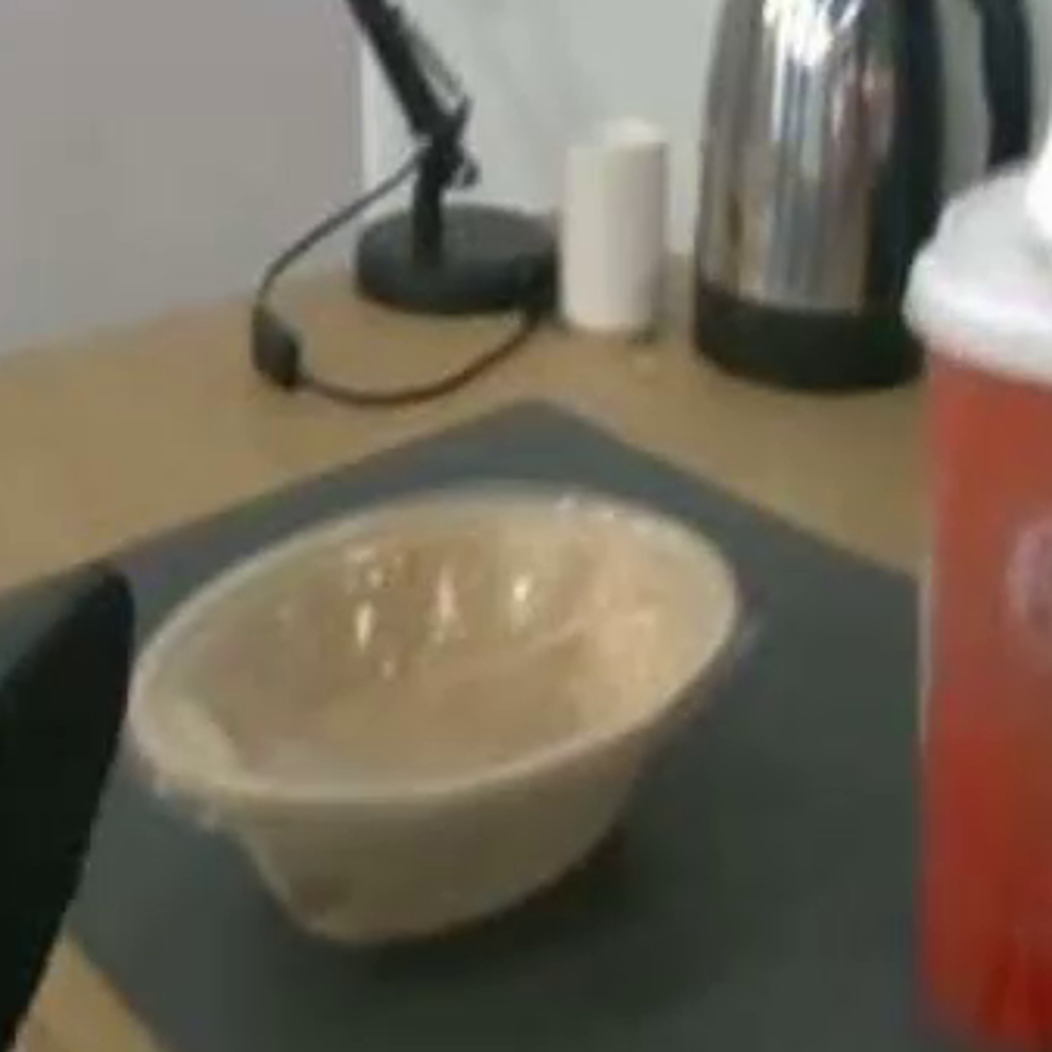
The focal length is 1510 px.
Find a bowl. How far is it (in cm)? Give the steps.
Pixel: (421, 698)
Edges: (302, 536), (602, 835)
Span in the image = sqrt((602 - 302)^2 + (835 - 536)^2) = 424 px
Physical span: about 14.6 cm
Distance from the camera = focal length * physical span / span in the image = 1510 * 14.6 / 424 = 52.0 cm
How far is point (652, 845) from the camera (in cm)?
54.9
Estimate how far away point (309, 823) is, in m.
0.432
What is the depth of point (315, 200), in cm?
149.8
